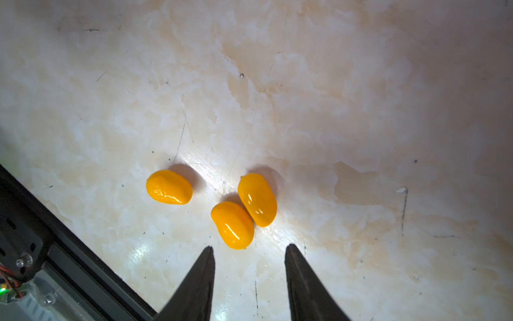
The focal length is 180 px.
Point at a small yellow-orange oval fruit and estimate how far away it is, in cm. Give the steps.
Location: (168, 187)
Edges: (146, 182), (192, 191)
Apparent size = sqrt((192 - 146)^2 + (191 - 182)^2) = 47 px
Physical size: about 3.6 cm
Distance = focal length * physical size / apparent size = 180 * 3.6 / 47 = 13.8 cm
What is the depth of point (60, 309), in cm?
20.5
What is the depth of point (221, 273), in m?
0.167
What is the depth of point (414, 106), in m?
0.123
